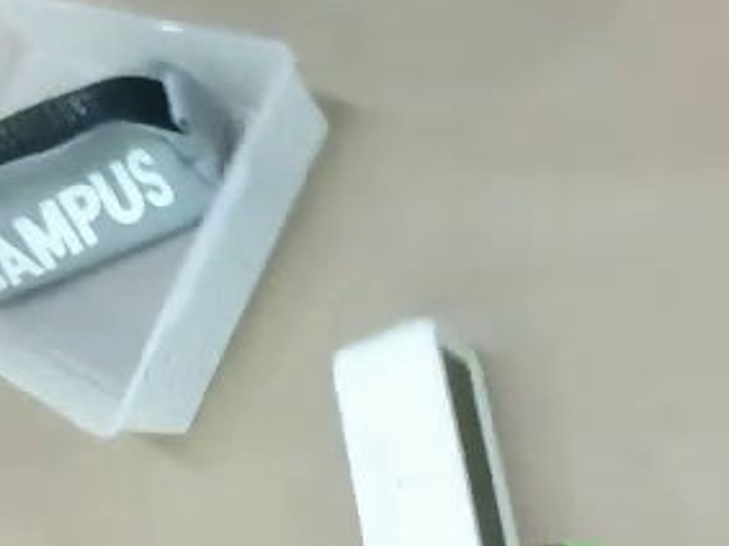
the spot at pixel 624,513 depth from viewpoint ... 40.3 cm
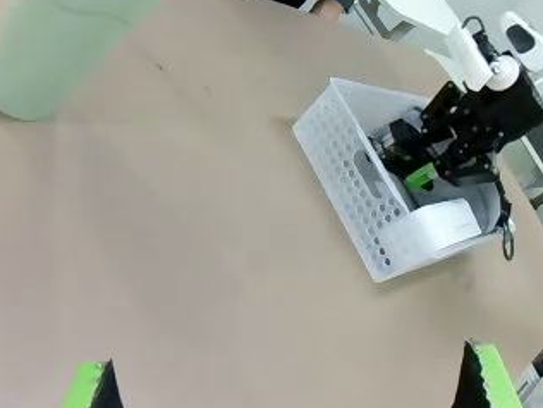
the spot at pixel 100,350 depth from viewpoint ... 36.4 cm
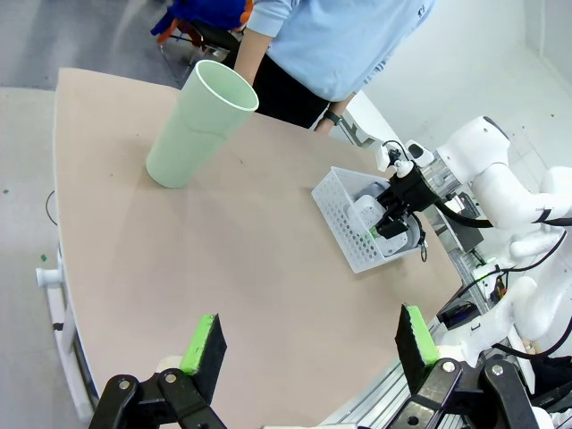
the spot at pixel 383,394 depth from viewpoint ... 54.4 cm
